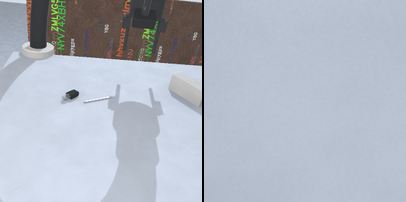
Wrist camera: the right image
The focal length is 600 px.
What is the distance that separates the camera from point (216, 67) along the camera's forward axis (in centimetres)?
16.1

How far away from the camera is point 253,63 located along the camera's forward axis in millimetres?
159

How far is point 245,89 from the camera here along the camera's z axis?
6.39 inches

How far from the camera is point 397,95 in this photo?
15.6 centimetres

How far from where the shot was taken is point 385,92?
156mm

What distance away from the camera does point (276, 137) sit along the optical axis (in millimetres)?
166
